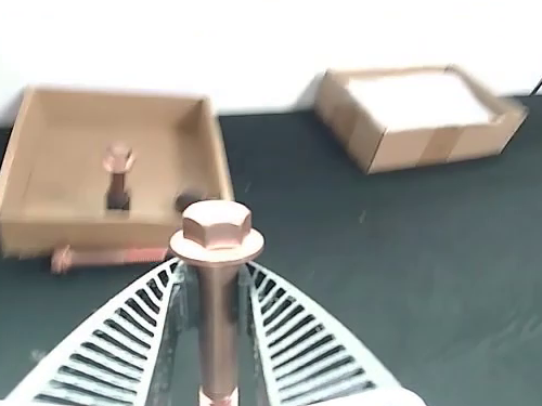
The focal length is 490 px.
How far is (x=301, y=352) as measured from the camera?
98mm

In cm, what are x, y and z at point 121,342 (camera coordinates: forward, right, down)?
(9.8, -3.0, 2.8)

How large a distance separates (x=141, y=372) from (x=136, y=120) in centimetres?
54.6

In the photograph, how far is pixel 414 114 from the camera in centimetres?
64.4

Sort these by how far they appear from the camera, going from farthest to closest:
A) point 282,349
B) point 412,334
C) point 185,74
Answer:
point 185,74, point 412,334, point 282,349

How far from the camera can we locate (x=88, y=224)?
41.9cm

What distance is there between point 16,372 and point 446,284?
367 millimetres

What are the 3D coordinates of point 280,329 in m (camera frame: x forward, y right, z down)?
(0.104, 0.002, 0.027)

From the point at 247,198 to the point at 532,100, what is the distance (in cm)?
63.0

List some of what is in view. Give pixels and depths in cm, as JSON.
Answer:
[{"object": "bolt", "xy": [216, 237], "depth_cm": 12.3}]

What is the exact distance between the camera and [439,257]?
49.8 cm

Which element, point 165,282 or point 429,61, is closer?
point 165,282

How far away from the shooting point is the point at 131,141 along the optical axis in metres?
0.587

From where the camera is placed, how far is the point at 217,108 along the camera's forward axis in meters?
0.653

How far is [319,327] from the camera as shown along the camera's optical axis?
0.104 metres

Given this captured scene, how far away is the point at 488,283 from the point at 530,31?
1.575ft

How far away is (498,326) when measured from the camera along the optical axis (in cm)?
43.2
